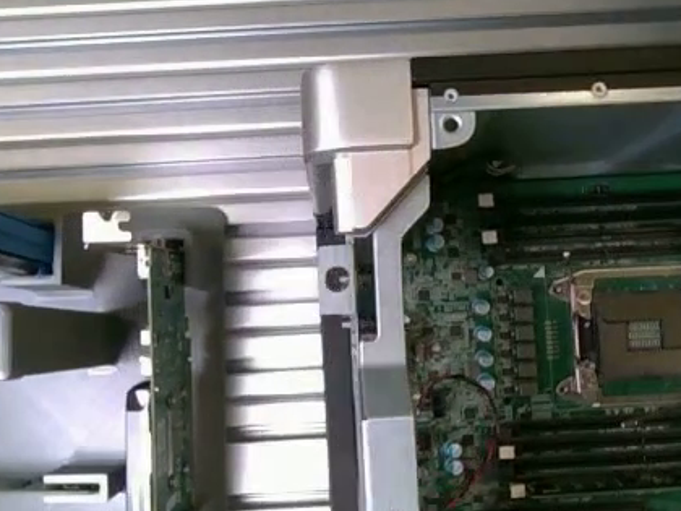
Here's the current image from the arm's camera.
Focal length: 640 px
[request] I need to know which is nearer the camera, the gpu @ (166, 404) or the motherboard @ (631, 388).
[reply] the gpu
